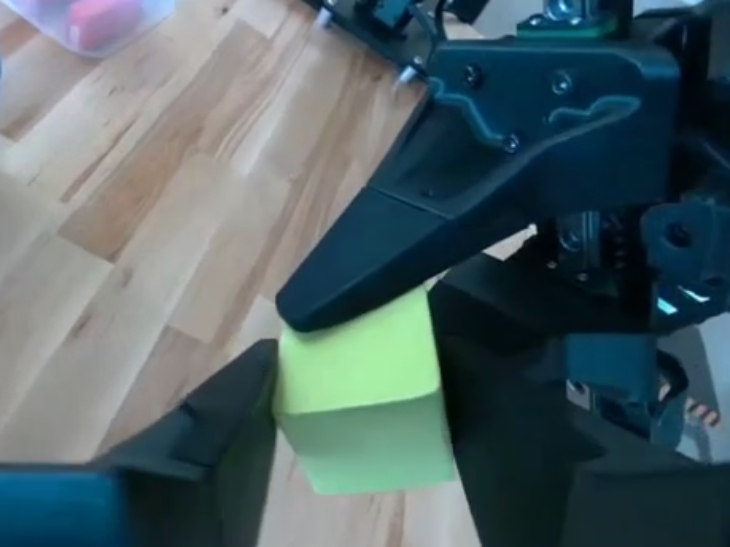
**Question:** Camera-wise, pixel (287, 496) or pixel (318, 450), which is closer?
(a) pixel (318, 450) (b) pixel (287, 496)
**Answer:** a

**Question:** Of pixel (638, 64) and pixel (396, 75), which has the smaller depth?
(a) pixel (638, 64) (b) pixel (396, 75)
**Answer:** a

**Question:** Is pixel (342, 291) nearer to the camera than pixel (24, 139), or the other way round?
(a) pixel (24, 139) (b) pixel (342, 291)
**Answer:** b

